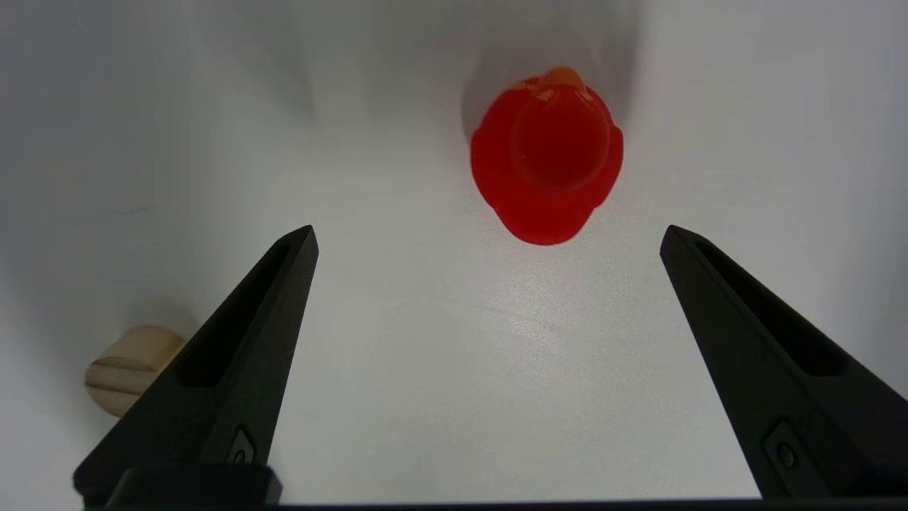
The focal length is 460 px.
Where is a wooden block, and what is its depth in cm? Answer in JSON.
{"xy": [130, 369], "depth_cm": 16.7}
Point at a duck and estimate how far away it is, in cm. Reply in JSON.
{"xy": [545, 160], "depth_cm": 11.8}
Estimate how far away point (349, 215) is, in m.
0.166
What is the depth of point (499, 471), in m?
0.217
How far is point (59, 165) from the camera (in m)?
0.158
